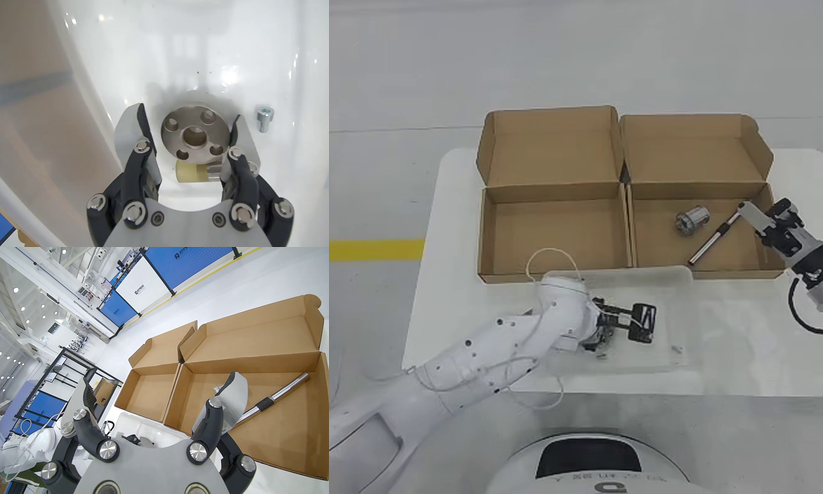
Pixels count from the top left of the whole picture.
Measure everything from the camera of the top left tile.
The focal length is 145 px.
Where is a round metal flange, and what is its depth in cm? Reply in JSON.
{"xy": [194, 136], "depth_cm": 12.4}
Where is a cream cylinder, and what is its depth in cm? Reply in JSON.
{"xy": [191, 173], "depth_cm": 14.0}
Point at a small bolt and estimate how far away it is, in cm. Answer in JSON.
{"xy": [264, 117], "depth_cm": 11.4}
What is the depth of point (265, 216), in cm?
7.0
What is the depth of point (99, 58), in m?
0.12
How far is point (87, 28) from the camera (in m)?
0.11
